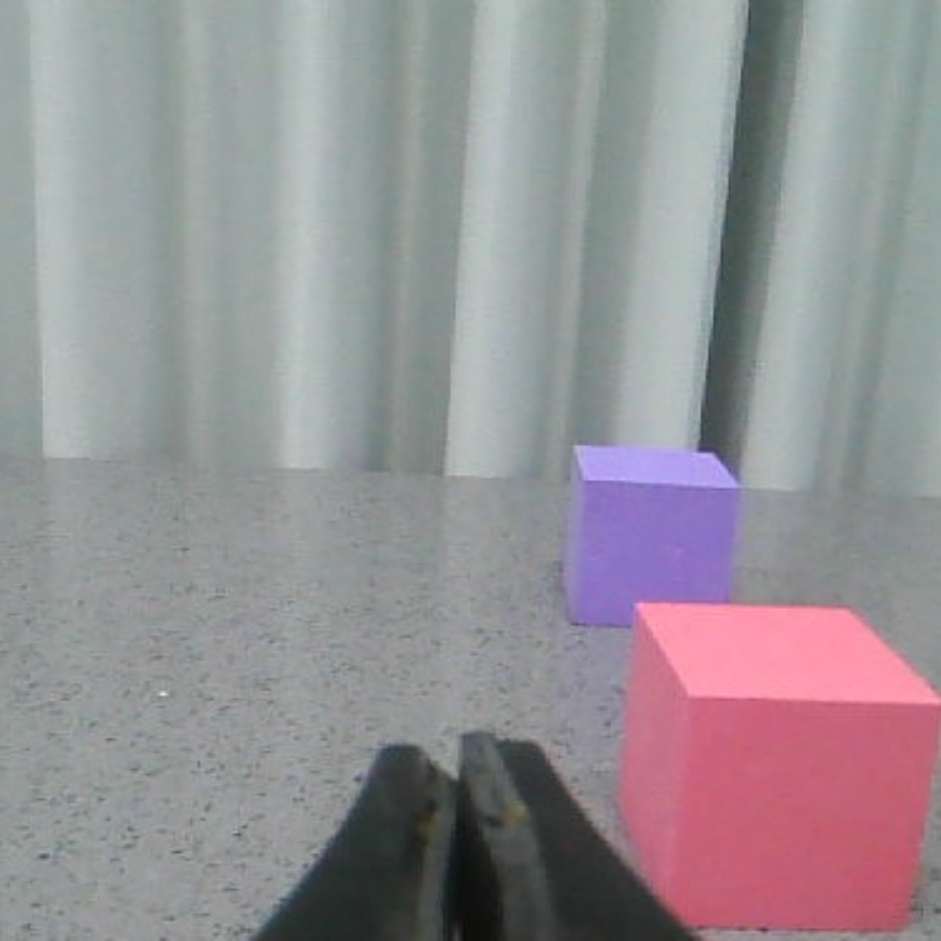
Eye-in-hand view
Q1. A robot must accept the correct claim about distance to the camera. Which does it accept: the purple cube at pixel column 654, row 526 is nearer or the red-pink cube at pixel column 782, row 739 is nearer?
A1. The red-pink cube is nearer.

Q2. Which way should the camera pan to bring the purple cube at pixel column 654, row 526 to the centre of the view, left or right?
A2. Right.

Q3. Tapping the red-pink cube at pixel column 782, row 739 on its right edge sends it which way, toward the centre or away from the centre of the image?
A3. Toward the centre.

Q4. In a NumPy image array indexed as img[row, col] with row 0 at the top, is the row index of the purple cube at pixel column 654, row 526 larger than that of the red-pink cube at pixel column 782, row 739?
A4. No.

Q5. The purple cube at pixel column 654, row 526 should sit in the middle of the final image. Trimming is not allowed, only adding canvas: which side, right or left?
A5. Right.

